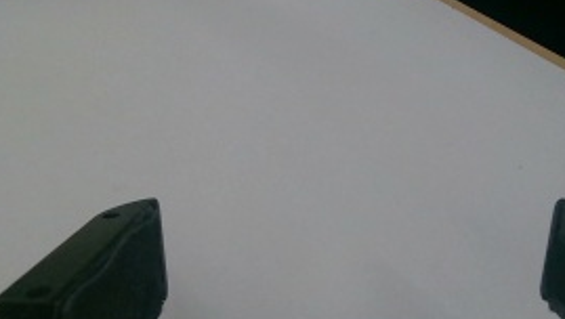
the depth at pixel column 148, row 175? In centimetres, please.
Its depth is about 18.0 centimetres.
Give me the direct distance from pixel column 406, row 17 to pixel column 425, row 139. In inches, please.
roughly 6.8 inches
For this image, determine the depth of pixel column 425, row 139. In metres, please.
I'd estimate 0.241 metres.
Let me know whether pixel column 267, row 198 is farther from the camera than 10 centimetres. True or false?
True
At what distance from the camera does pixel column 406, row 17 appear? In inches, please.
Around 14.8 inches.
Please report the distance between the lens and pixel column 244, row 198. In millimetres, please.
Close to 182 millimetres.
